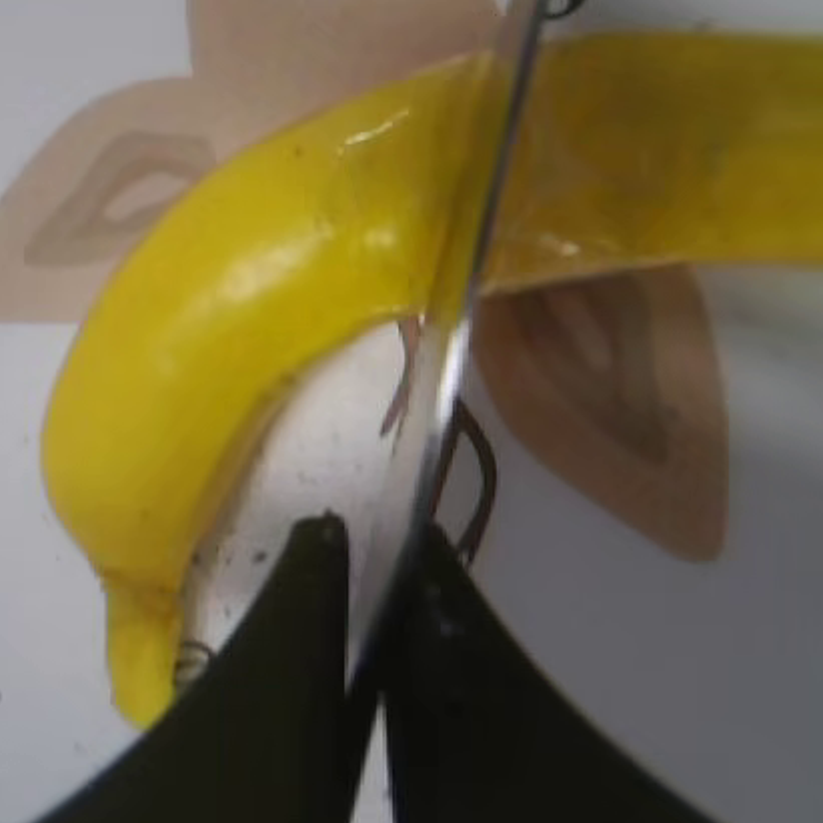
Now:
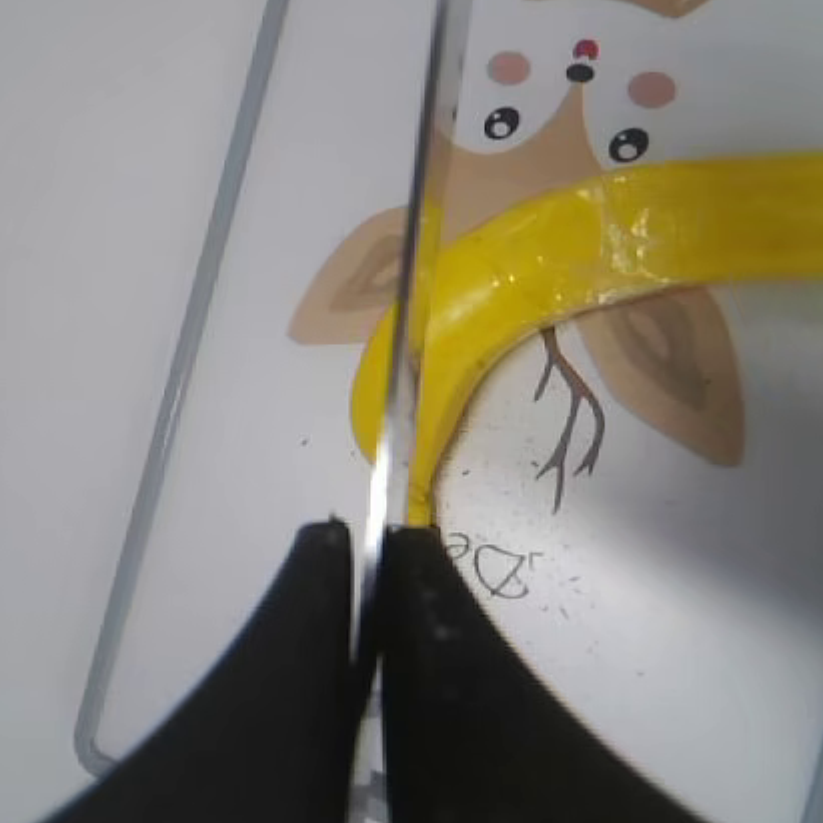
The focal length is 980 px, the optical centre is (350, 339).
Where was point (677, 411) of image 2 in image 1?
[620, 463]
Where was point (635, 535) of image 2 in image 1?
hidden
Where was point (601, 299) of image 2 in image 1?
[518, 278]
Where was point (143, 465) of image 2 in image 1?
out of view
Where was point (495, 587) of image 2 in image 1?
hidden
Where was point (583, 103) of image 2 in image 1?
out of view
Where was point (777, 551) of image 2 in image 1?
[771, 700]
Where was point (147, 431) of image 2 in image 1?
out of view
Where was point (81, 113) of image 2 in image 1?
out of view
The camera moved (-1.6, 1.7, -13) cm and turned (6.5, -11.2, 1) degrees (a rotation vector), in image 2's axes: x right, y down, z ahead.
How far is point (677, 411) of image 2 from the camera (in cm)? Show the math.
Same point in image 1: (620, 463)
Lens distortion: small
Without the rotation = (620, 463) rotated by (-6.5, 11.2, -1) degrees = (853, 586)
Shift in x = 853 − 677 = 176 px
Pixels from centre = 853 − 350 = 503 px
Depth = (focal length × move right − pixels from centre × move ahead) / shift = (980 × (-1.6) − 503 × (-13)) / 176 = (-1568 − (-6539)) / 176 = 4971 / 176 = 28.2 cm
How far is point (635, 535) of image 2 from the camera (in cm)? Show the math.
Same point in image 1: hidden, so can't triangulate
Depth ≈ 27.9 cm
